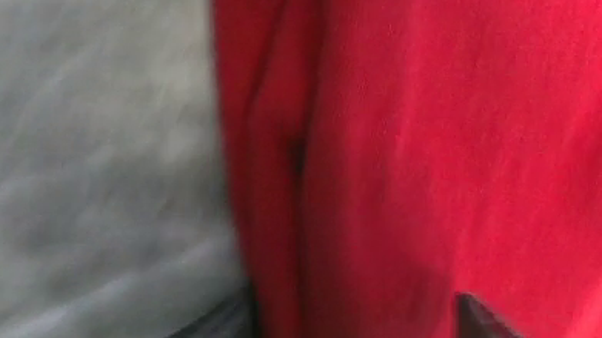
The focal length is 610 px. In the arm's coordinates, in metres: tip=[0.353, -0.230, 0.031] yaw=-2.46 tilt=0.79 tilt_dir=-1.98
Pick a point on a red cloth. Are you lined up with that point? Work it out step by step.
Red cloth: at (507, 72)
Spot straight below the gripper: (355, 302)
Error right in the picture ≈ 0.042 m
Error up in the picture ≈ 0.051 m
Picture right, in the arm's axes = (cos(yaw), sin(yaw)) = (cos(-2.46), sin(-2.46)) = (-0.777, -0.630)
Picture up, in the arm's axes = (-sin(yaw), cos(yaw)) = (0.630, -0.777)
Move = error right × picture right + error up × picture up = 0.042 × (-0.777, -0.630) + 0.051 × (0.630, -0.777) = (-0.001, -0.066) m
Target = tip + move = (0.353, -0.230) + (-0.001, -0.066) = (0.352, -0.296) m
Length of the move = √((-0.001)² + (-0.066)²) = 0.066 m
Lined up (within 0.02 m)? 0.066 ≥ 0.02, so no
